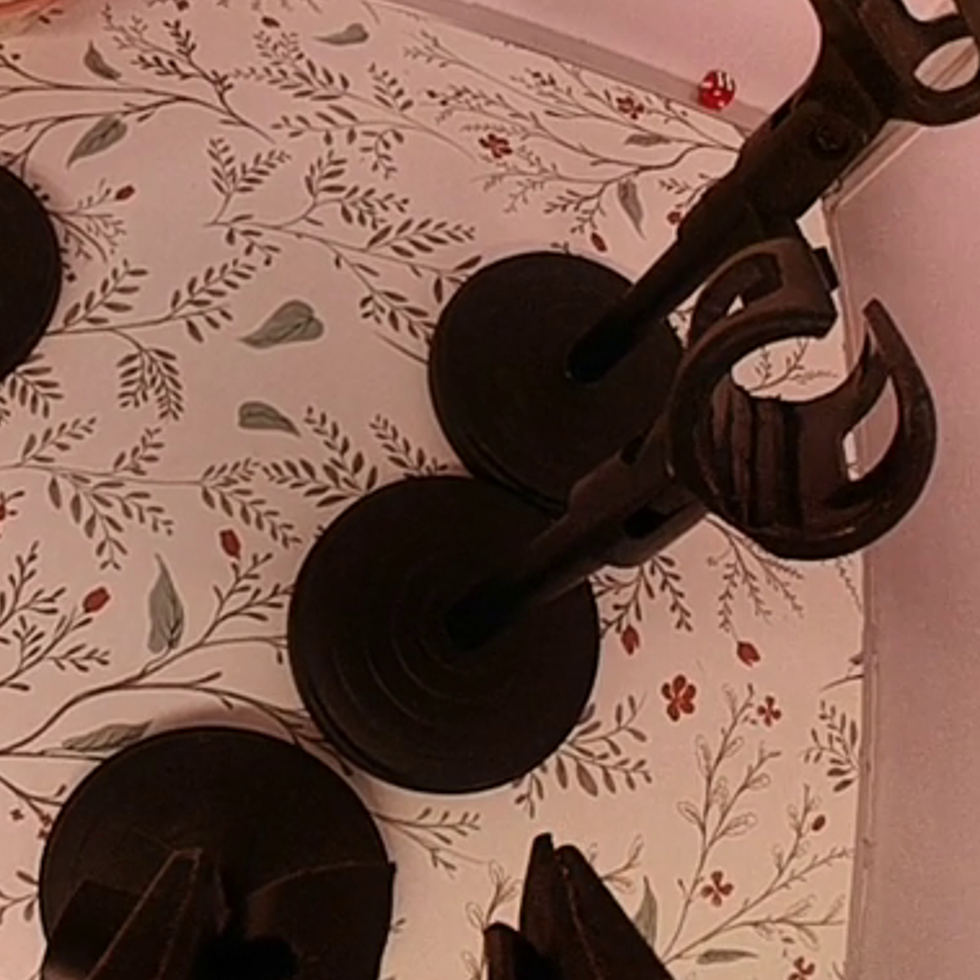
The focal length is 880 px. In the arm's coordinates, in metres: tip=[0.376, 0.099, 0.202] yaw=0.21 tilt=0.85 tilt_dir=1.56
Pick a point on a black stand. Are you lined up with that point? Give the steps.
Black stand: at (554, 355)
Going straight down, the gripper lands at: (238, 819)
Offset right in the image ≈ 0.120 m
Offset up in the image ≈ 0.172 m
Image right, in the arm's axes = (cos(yaw), sin(yaw)) = (cos(0.21), sin(0.21)) = (0.978, 0.208)
Image up, in the arm's axes = (-sin(yaw), cos(yaw)) = (-0.208, 0.978)
Move = offset right × image right + offset up × image up = 0.120 × (0.978, 0.208) + 0.172 × (-0.208, 0.978) = (0.082, 0.193) m
New position = tip + move = (0.376, 0.099) + (0.082, 0.193) = (0.458, 0.292) m
Length of the move = √(0.082² + 0.193²) = 0.210 m
Lined up (within 0.02 m)? 0.210 ≥ 0.02, so no
